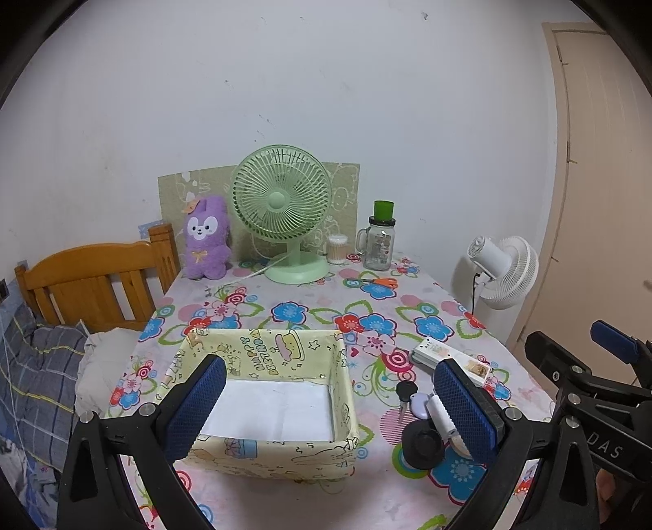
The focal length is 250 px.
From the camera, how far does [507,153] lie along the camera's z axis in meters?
0.714

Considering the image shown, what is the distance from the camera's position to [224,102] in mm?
503

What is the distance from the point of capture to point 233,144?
0.571 metres

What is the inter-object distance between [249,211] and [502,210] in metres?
0.978

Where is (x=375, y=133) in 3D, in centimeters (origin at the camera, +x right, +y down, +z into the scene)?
(13.9, -44.6, 63.0)

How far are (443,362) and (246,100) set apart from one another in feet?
2.390

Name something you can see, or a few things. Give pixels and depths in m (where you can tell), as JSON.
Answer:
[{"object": "wooden chair", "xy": [94, 281]}, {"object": "green desk fan", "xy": [285, 212], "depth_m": 0.484}, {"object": "cotton-swab tub", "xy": [337, 250], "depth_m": 0.704}, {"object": "green lid", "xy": [384, 210], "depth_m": 0.616}, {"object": "purple plush", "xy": [206, 236], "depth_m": 0.580}, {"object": "yellow patterned box", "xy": [265, 387], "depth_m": 0.318}]

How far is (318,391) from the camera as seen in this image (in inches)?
12.61

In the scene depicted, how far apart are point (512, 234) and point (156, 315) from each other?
134.5cm

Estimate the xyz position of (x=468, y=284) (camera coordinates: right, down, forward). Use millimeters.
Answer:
(614, -3, 985)

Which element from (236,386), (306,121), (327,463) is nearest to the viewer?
(327,463)

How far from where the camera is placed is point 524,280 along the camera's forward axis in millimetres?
643

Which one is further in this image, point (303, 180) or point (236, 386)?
point (303, 180)

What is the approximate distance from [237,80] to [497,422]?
792mm

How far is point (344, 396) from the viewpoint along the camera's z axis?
0.725 feet

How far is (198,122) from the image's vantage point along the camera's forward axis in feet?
1.679

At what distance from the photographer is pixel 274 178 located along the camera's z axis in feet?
1.487

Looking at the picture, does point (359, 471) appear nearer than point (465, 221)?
Yes
